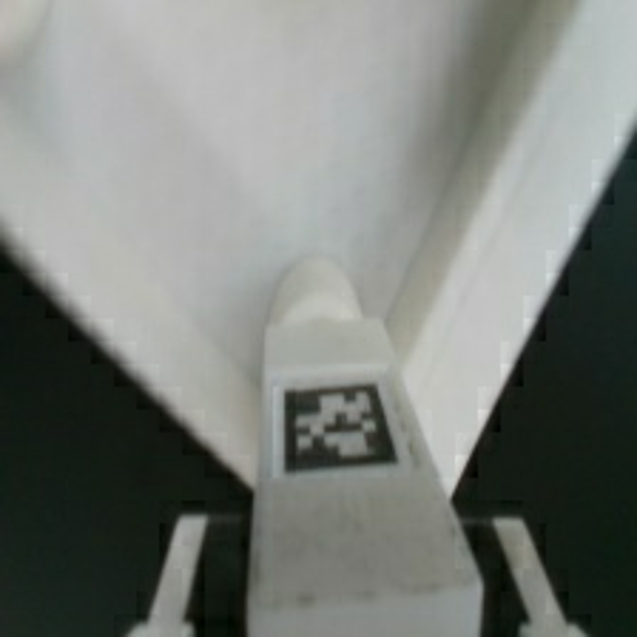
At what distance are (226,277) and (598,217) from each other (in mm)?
133

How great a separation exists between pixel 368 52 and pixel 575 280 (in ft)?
0.294

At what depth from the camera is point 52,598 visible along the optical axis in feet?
0.551

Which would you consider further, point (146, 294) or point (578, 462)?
point (578, 462)

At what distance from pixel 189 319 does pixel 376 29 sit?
0.272ft

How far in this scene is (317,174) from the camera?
0.151 metres

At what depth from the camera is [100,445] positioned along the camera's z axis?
0.525ft

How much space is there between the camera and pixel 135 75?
5.53 inches

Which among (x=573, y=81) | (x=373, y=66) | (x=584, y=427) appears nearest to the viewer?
(x=573, y=81)

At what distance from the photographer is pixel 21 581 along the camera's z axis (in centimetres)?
16.6

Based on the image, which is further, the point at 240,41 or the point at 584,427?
the point at 584,427

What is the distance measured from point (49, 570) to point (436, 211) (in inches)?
6.20

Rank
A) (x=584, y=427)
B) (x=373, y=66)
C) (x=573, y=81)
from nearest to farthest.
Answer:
1. (x=573, y=81)
2. (x=373, y=66)
3. (x=584, y=427)

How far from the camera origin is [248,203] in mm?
150

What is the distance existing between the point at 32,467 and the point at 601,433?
8.34 inches

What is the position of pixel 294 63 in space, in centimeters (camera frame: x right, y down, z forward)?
(-0.9, -4.5, 14.4)

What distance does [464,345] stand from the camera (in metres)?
0.137

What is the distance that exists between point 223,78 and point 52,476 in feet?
0.329

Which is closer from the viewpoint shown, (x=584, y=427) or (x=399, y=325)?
(x=399, y=325)

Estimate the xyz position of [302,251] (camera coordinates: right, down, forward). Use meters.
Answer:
(-0.007, -0.012, 0.154)

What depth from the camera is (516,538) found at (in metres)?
0.081

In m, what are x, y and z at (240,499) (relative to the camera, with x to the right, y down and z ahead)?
(-0.031, 0.039, 0.168)

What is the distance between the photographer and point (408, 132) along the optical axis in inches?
5.94
